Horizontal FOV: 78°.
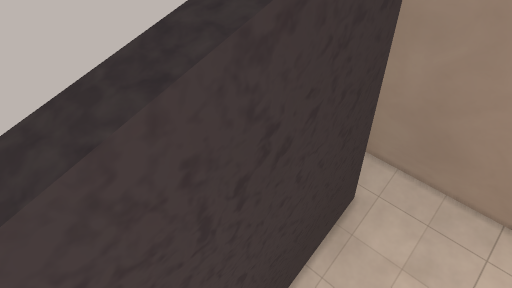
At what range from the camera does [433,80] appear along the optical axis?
1.462m

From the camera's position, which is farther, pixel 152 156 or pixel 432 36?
pixel 432 36

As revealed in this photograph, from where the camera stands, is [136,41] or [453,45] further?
[453,45]

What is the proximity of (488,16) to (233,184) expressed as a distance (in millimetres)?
1126

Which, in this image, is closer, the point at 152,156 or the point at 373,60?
the point at 152,156

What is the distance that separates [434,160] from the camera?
1831mm

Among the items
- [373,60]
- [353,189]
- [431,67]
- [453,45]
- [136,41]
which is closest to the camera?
[136,41]

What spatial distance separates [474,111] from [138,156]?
1537 mm

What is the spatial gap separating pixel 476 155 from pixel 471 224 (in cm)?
51.3

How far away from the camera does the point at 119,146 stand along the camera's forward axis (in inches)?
15.62

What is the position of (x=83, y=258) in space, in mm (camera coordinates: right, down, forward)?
(-243, 161, 444)

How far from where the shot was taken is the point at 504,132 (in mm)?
1406

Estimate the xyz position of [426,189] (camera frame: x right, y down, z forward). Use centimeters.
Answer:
(109.2, 29.1, 201.8)

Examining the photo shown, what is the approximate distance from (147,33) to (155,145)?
17.9 centimetres

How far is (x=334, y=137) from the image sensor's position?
107.7cm

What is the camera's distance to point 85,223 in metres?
0.416

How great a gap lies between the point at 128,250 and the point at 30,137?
22.9cm

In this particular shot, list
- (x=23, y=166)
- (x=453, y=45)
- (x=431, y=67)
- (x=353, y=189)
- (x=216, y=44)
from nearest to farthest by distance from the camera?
(x=23, y=166) → (x=216, y=44) → (x=453, y=45) → (x=431, y=67) → (x=353, y=189)

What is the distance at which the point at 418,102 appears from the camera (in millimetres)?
1611

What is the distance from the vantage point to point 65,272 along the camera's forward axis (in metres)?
0.431

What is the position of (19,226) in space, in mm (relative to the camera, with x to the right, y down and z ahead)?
(-259, 90, 346)

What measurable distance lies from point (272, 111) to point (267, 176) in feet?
0.687

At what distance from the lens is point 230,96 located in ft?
1.710
